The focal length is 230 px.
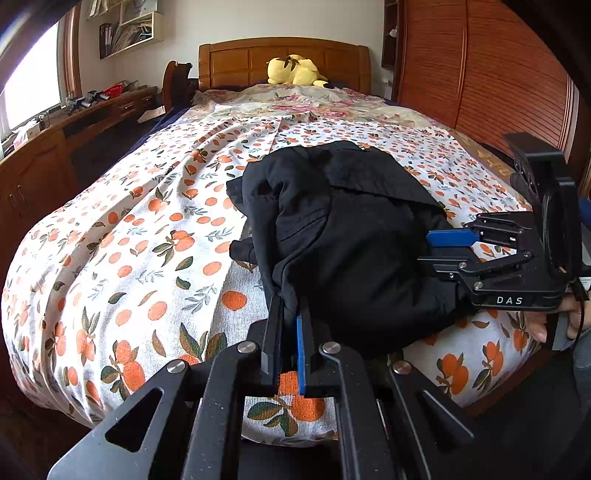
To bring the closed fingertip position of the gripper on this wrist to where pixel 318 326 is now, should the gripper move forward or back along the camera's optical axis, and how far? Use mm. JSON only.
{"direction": "back", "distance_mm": 38}

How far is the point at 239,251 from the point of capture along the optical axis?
192 mm

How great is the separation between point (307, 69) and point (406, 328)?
1680 millimetres

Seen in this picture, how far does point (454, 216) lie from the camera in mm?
290

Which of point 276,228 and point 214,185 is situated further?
point 214,185

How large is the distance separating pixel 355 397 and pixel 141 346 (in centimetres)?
15.5

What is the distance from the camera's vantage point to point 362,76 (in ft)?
4.741

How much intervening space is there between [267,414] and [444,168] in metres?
0.594

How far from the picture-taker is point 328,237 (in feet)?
0.485

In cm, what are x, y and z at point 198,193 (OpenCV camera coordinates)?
(-14.1, -8.5, 32.6)

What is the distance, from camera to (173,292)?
0.566 feet

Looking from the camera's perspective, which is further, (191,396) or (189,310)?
(189,310)

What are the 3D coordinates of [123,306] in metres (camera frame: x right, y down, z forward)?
(-0.148, 0.052, 0.159)

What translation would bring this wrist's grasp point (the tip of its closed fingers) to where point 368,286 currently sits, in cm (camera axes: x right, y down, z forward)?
(5.1, -1.0, 1.0)

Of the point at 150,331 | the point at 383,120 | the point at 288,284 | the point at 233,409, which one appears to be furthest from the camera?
the point at 383,120

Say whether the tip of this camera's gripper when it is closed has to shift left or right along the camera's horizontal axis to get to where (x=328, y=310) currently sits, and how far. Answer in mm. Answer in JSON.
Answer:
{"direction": "right", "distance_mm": 24}

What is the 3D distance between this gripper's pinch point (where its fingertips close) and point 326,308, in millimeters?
22

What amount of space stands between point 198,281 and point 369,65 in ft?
6.979

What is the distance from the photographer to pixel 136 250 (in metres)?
0.220

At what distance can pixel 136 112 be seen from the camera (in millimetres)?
1094

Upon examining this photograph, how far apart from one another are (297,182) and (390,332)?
0.424 ft

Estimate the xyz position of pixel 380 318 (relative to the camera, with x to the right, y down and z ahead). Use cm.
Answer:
(5.8, 4.5, 13.4)

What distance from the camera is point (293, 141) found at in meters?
0.510

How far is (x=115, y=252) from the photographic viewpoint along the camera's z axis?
0.216 m

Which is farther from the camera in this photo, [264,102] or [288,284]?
[264,102]

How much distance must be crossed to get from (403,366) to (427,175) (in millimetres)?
467

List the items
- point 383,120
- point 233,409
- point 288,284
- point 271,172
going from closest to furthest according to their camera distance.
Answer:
point 233,409 < point 288,284 < point 271,172 < point 383,120
